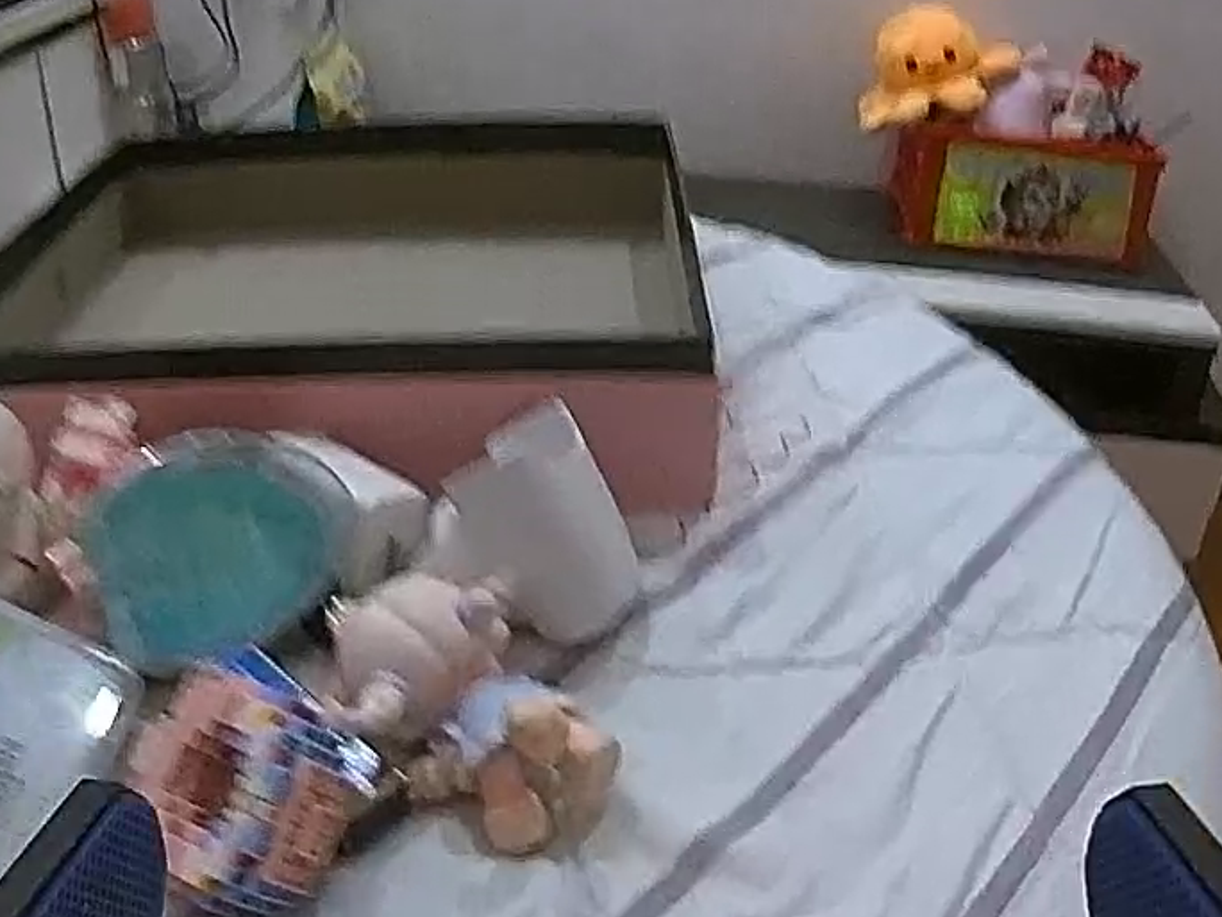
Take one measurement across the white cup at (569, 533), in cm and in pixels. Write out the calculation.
Physical span ≈ 5.7 cm
Opposite edges: (467, 467), (641, 580)
Span in the image = √((641 - 467)² + (580 - 467)²) = 207 px
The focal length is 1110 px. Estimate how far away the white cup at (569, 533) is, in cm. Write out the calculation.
Depth = focal length × physical span / span in the image = 1110 × 5.7 / 207 = 30.6 cm
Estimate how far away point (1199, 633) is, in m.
0.305
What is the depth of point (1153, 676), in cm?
28.3
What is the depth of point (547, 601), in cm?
28.4
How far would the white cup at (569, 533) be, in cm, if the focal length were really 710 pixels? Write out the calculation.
Depth = focal length × physical span / span in the image = 710 × 5.7 / 207 = 19.6 cm
